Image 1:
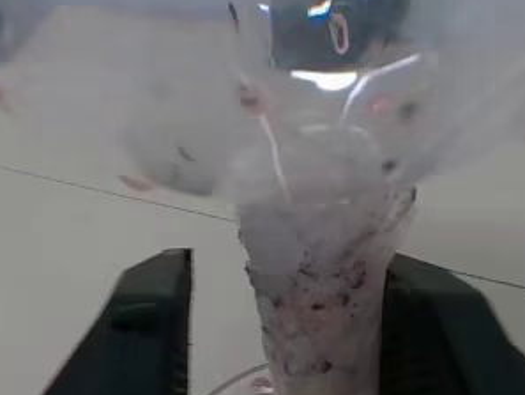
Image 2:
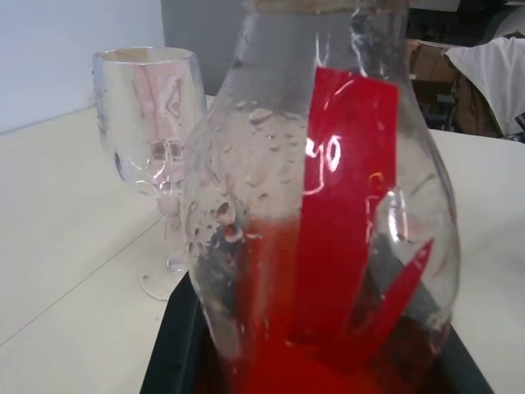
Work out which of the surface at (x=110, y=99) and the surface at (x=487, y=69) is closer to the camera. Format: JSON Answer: {"result": "surface at (x=110, y=99)"}
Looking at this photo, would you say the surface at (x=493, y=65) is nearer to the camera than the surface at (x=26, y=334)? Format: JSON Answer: {"result": false}
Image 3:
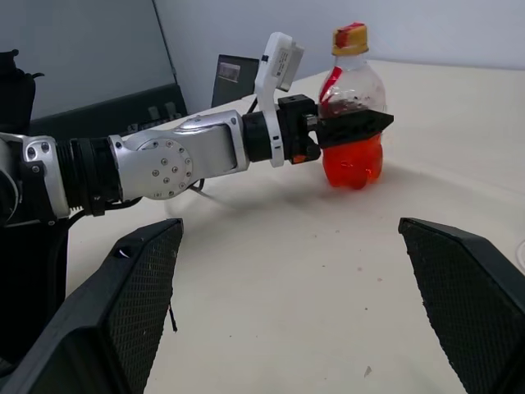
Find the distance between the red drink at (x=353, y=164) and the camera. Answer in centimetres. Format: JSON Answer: {"result_cm": 33.1}
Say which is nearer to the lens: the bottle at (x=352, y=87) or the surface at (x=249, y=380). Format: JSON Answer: {"result": "surface at (x=249, y=380)"}
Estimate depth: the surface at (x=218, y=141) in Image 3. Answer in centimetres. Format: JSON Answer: {"result_cm": 29.9}
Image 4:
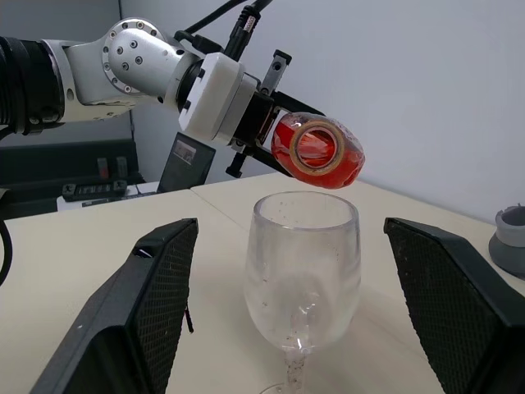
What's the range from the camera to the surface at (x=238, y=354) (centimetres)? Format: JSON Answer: {"result_cm": 30.6}
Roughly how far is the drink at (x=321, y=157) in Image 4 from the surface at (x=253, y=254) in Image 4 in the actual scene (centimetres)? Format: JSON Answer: {"result_cm": 7.7}
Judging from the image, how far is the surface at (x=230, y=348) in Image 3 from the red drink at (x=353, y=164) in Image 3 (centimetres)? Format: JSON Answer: {"result_cm": 21.4}
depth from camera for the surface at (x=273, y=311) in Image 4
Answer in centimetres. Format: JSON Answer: {"result_cm": 19.0}
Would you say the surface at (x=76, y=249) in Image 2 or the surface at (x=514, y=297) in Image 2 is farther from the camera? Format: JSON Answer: {"result": "surface at (x=76, y=249) in Image 2"}
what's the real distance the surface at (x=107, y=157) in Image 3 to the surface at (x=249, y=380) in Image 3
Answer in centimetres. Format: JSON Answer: {"result_cm": 20.3}
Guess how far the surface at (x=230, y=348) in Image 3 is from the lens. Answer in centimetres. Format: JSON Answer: {"result_cm": 21.7}
